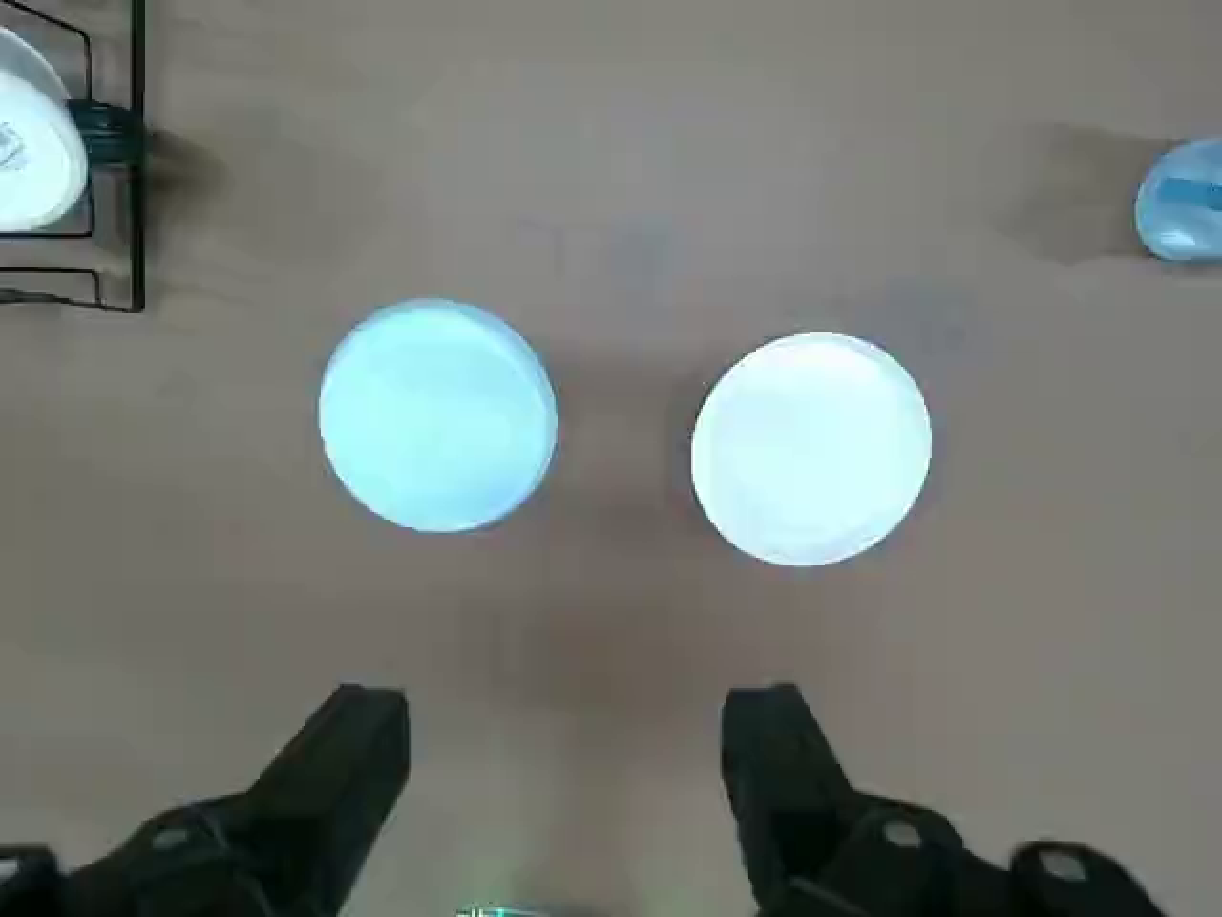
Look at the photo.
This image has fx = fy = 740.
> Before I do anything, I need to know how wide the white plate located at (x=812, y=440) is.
approximately 183 millimeters
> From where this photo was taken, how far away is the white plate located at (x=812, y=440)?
approximately 573 millimeters
